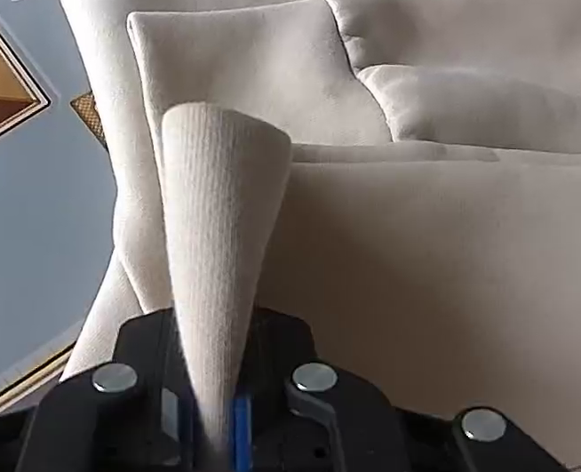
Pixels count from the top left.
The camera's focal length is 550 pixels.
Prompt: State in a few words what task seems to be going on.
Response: Handling a cream fabric item

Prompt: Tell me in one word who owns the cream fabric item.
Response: Unknown

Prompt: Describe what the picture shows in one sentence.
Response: A black gripper holds a ribbed part of a cream fabric item, with a blue-grey surface with brown and gold patterns visible at the left.

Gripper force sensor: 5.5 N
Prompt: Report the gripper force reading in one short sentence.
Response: The gripper force sensor reads 5.5 N.

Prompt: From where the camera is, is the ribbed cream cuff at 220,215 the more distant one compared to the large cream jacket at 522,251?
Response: No

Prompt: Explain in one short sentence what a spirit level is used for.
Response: A spirit level is used to check whether a surface is perfectly horizontal or vertical.

